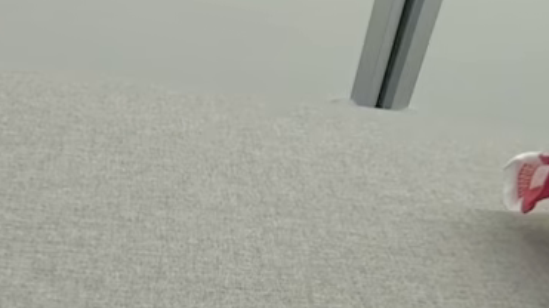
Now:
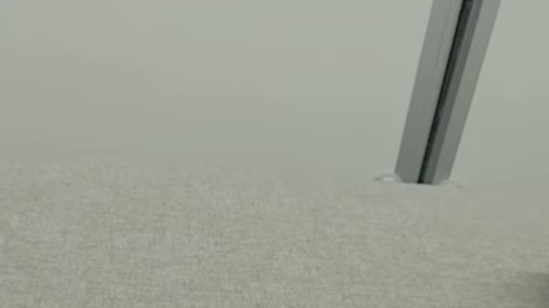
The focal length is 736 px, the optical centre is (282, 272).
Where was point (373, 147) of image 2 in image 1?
[328, 63]
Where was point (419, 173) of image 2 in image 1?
[377, 96]
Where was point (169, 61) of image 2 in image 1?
out of view
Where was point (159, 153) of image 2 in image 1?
[93, 62]
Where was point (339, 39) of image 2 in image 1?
out of view
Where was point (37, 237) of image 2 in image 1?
out of view
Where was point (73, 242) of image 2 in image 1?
out of view
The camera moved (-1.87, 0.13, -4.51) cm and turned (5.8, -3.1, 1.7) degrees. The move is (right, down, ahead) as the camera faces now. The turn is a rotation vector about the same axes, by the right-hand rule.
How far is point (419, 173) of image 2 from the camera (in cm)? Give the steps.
Match in image 1: (377, 96)
Lens distortion: small
Without the rotation = (377, 96) rotated by (-5.8, 3.1, -1.7) degrees = (412, 169)
Disparity in x = 412 - 419 = -7 px, too small to triangulate
Depth: about 83.3 cm
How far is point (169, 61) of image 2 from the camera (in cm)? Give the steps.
Match in image 1: out of view, so can't triangulate
Depth: about 74.0 cm
